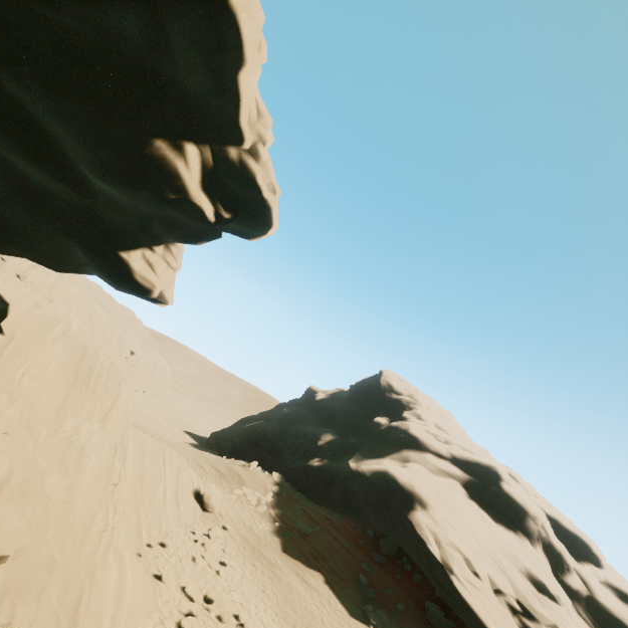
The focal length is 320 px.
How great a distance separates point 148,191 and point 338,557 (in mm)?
23312

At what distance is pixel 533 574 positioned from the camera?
69.1 ft

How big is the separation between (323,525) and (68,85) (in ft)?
90.1

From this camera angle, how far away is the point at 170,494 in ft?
61.3

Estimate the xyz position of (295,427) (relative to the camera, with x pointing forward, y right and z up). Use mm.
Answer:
(39786, -2260, -14047)

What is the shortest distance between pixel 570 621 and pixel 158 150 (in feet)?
105

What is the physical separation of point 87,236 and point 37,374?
5828mm

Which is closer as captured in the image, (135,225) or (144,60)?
(144,60)

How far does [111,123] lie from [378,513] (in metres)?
28.4

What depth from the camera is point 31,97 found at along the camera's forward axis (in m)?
6.54

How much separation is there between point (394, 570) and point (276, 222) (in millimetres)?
23113

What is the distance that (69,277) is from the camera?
103 feet

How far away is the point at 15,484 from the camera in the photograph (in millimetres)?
6339

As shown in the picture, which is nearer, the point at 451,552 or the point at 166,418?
the point at 451,552

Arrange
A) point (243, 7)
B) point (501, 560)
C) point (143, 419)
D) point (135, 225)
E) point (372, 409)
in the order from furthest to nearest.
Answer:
1. point (372, 409)
2. point (143, 419)
3. point (501, 560)
4. point (135, 225)
5. point (243, 7)

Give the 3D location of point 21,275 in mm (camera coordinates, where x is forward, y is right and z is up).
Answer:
(19317, -17715, 2312)

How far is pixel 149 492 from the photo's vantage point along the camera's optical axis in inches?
673

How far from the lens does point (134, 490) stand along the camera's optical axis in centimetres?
1624

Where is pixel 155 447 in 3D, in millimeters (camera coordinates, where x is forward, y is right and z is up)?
(20912, -10373, -8721)

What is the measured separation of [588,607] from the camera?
24869 mm

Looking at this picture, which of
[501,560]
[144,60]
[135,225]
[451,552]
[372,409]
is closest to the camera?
[144,60]

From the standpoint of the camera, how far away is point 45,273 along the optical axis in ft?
88.1

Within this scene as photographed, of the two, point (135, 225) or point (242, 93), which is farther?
point (135, 225)
